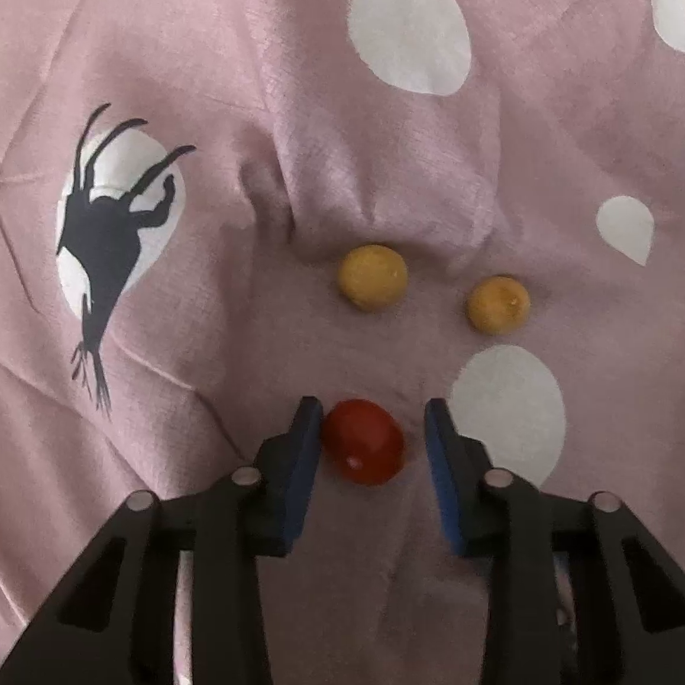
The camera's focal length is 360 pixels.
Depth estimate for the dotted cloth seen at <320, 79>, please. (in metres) From the viewpoint of this photo, the dotted cloth seen at <320, 79> is 0.10 m away.
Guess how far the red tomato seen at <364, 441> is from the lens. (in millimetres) Along the camera's viewing axis, the red tomato seen at <364, 441> is 110 mm out.
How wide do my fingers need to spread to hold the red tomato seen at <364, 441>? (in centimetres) Side to side, the width of the red tomato seen at <364, 441> is about 3 cm.
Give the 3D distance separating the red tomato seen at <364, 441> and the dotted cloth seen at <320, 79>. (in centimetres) A string stretched from the red tomato seen at <364, 441> to the dotted cloth seen at <320, 79> would measure 12 cm.
